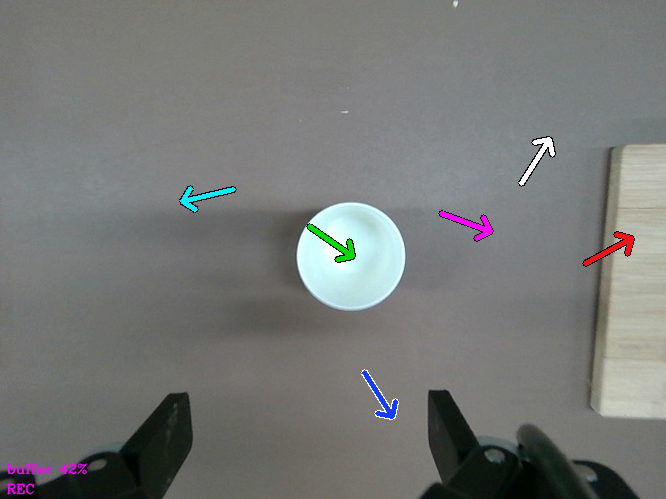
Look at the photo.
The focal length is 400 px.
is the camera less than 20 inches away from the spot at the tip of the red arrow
yes

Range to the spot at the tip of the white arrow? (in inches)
around 13.5 inches

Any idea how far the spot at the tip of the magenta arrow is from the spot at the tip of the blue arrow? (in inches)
around 7.7 inches

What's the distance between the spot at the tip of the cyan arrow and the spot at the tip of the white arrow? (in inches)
around 13.0 inches

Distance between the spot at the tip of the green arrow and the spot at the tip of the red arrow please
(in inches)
around 9.3 inches

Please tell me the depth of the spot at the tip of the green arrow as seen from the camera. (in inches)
around 14.3 inches

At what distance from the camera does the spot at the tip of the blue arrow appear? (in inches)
around 15.0 inches

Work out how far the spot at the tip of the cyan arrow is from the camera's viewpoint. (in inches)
around 14.5 inches

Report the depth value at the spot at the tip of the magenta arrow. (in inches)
around 14.0 inches

